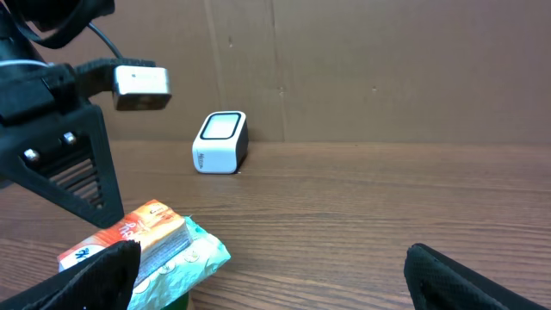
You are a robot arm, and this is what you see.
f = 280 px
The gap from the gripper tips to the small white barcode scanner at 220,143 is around forty-four centimetres.
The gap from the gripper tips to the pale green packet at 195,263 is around fourteen centimetres.
